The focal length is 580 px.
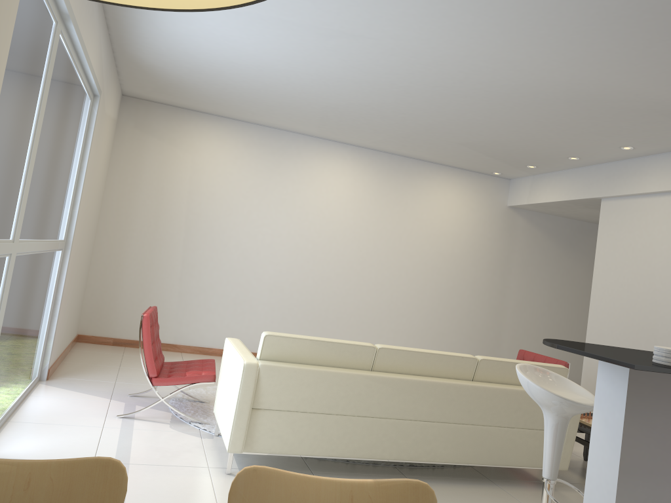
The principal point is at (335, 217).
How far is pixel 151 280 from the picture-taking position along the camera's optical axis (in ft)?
24.7

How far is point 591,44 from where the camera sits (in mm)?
4045

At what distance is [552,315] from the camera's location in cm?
933

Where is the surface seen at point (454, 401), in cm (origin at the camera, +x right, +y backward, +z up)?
(83, -403, -128)

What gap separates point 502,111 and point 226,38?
9.13 ft

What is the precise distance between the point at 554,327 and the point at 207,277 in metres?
5.55

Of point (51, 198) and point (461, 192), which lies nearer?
point (51, 198)

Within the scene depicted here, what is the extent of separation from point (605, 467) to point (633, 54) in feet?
9.30

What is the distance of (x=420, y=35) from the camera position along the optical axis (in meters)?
4.31

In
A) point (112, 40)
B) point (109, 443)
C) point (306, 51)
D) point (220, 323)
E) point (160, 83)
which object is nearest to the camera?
point (109, 443)

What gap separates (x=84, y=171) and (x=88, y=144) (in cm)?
25

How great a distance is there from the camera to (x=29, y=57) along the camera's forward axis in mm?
3029

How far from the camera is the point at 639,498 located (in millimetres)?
2629

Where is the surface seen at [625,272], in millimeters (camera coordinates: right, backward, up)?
(3385, -6772, -641)

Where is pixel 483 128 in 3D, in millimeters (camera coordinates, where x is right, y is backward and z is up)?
(1675, -6547, 1000)

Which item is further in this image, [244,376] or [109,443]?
[109,443]

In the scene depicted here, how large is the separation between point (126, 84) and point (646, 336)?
21.7 feet

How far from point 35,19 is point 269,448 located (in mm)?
2849

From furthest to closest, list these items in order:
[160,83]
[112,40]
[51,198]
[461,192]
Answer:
[461,192], [160,83], [112,40], [51,198]

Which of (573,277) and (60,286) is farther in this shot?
(573,277)

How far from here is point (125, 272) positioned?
7.43 metres

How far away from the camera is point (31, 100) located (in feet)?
10.5

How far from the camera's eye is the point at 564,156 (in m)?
7.26
